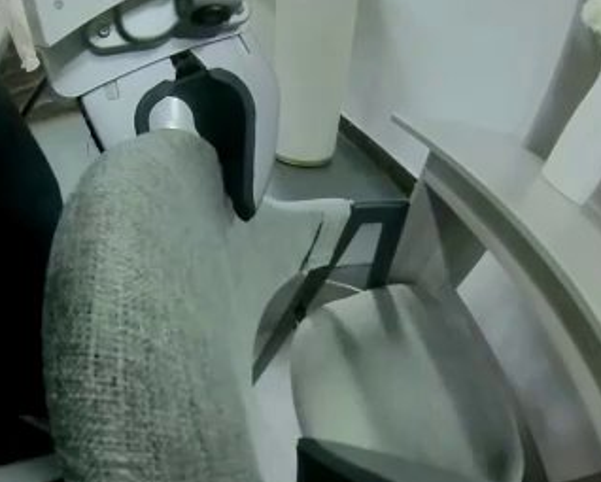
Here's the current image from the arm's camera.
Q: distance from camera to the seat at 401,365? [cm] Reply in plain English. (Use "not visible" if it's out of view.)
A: From the viewpoint of this photo, the seat at 401,365 is 42.9 cm away.
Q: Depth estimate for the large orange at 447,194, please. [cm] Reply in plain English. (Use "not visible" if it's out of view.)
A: not visible
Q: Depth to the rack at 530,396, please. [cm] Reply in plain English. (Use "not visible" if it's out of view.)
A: not visible
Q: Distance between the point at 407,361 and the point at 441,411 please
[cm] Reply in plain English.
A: The distance from the point at 407,361 to the point at 441,411 is 9.4 cm.
